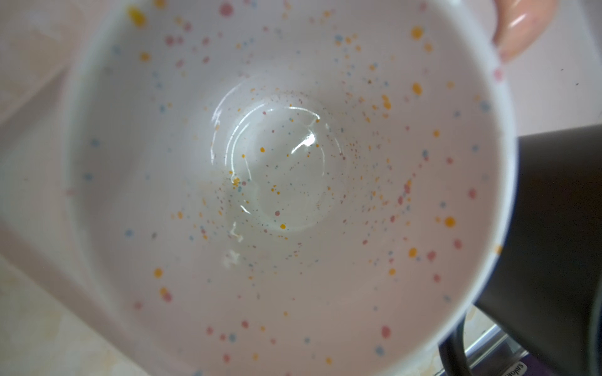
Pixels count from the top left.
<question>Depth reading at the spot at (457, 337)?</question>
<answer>10.8 cm</answer>
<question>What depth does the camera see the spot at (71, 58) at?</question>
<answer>11.3 cm</answer>
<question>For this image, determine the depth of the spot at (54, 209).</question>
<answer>11.9 cm</answer>
